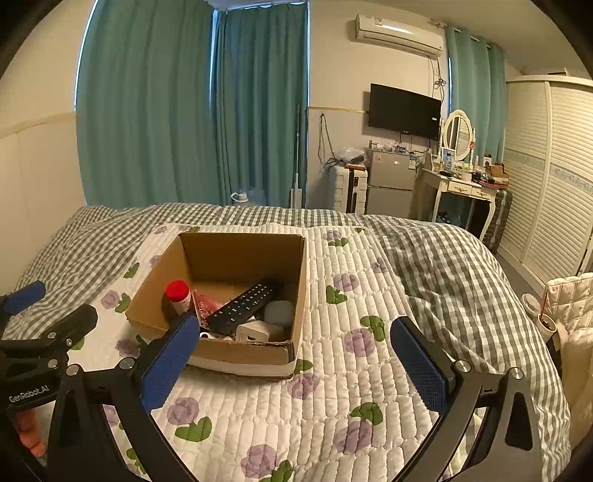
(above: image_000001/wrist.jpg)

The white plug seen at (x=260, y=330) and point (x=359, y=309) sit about 0.153m from each other.
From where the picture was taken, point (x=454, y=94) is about 1.456m away.
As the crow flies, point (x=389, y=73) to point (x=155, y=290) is 2.373m.
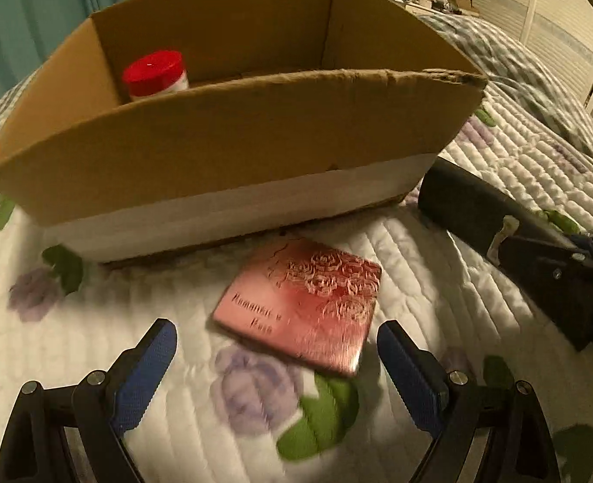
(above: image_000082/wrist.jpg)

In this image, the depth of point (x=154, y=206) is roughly 0.093m.
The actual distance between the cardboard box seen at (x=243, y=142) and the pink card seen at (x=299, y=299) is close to 0.075m.
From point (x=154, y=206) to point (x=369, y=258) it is 0.115m.
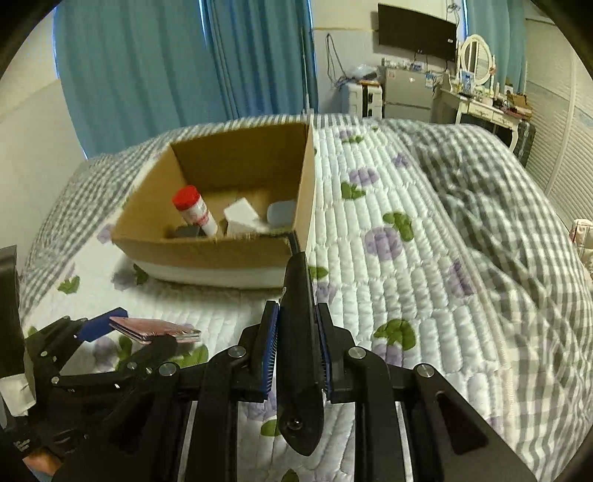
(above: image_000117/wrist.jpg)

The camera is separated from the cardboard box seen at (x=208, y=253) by 0.190m.
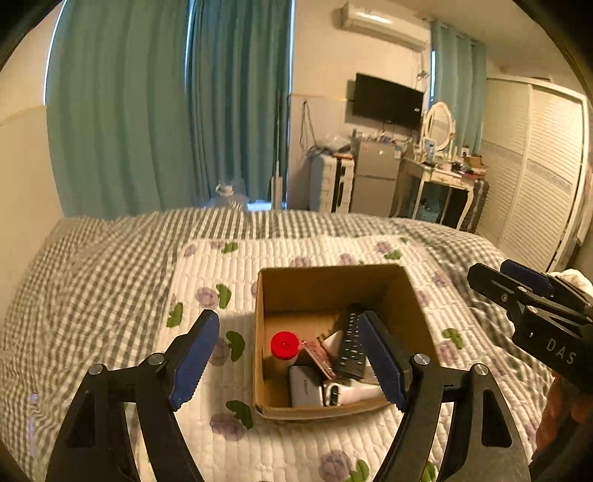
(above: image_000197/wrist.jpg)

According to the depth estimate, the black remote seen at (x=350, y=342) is 0.292m from the camera.
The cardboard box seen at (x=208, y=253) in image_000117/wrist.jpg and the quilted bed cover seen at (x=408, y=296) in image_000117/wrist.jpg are 0.184m apart.
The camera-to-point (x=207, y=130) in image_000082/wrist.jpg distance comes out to 0.071m.
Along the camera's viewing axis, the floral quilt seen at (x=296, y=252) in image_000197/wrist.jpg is 0.481m out.
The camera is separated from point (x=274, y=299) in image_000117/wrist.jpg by 0.249m.
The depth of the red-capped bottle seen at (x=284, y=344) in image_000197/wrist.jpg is 0.262m.
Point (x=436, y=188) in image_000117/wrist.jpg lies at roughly 0.269m from the camera.
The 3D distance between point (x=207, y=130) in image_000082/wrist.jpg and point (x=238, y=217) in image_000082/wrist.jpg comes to 0.053m.
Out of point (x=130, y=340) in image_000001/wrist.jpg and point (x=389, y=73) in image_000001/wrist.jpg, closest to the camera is point (x=130, y=340) in image_000001/wrist.jpg.
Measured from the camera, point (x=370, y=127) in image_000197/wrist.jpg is 1.800m away.
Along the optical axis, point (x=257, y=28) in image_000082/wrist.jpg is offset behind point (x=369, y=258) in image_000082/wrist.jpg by 0.033m.
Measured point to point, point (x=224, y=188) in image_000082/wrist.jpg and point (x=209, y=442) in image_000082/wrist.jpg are 0.109m apart.
